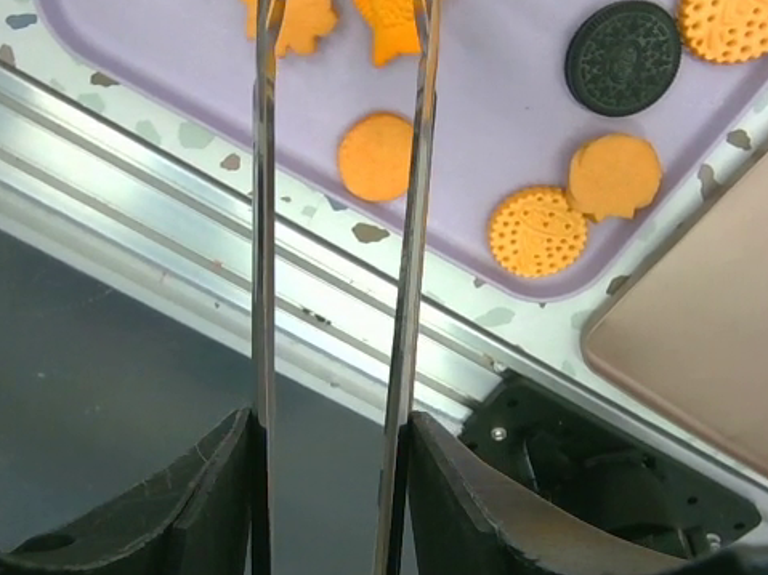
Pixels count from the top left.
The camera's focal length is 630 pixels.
Where does the orange star cookie @ x=303, y=10 sit, left or right, with respect to the gripper? Tell me briefly.
Hmm, left.
How far apart are the fingertips and the fish cookie @ x=384, y=13? No need to be exact. Tell me briefly.
Close to 8 in.
Along the approach axis, how far is the orange star cookie @ x=303, y=10 ahead of the jaws? No need to be exact. Tell me briefly.
Approx. 8 in.
